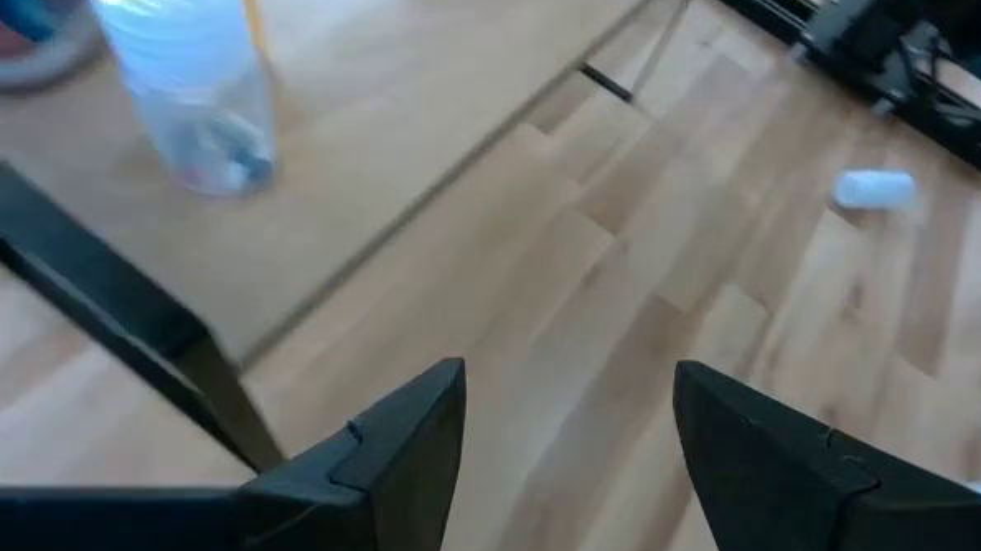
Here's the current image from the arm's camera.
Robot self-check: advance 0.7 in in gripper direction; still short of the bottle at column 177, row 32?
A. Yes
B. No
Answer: A. Yes
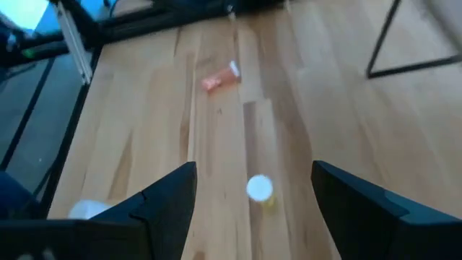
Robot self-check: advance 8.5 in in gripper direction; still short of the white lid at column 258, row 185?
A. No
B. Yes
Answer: A. No
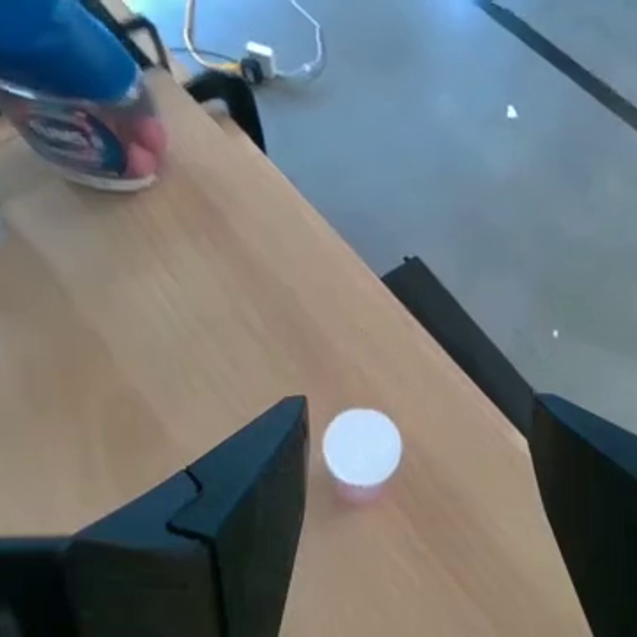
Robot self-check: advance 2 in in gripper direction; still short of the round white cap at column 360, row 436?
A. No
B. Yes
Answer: B. Yes
